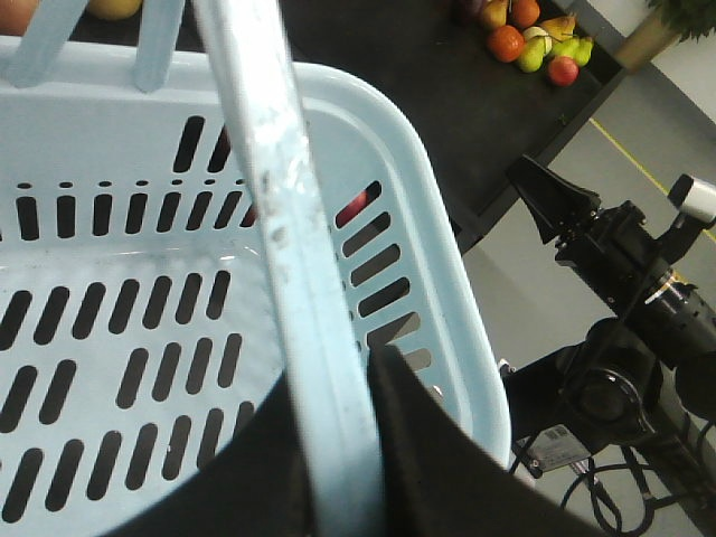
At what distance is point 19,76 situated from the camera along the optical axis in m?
0.193

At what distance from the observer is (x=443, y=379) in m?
0.229

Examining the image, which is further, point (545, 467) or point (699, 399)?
point (545, 467)

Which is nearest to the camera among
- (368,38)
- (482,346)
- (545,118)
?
(482,346)

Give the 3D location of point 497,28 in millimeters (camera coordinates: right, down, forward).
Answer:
(373, -521, 1327)

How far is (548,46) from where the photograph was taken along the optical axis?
138.4cm

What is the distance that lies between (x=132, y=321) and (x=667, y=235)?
37.7 centimetres

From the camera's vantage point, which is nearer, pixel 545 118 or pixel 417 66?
pixel 417 66

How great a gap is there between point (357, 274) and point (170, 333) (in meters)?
0.109

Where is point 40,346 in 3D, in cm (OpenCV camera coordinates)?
(-15.1, 5.0, 28.2)

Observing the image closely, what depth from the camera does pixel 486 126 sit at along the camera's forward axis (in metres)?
1.098

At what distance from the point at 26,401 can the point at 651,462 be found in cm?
42.6

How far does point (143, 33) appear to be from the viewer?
18.8 cm

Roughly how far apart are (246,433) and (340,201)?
21.2 cm

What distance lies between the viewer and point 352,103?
0.244 m

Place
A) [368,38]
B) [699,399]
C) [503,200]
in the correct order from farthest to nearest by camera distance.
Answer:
1. [368,38]
2. [503,200]
3. [699,399]

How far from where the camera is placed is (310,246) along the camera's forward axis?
90mm

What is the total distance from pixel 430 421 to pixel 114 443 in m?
0.246

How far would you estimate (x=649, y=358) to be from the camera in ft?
1.406

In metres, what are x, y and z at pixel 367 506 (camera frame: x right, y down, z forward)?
(0.004, 0.037, 0.080)

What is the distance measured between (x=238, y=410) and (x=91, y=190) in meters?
0.141

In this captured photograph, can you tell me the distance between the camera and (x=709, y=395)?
0.398 metres

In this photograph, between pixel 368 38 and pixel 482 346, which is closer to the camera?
pixel 482 346
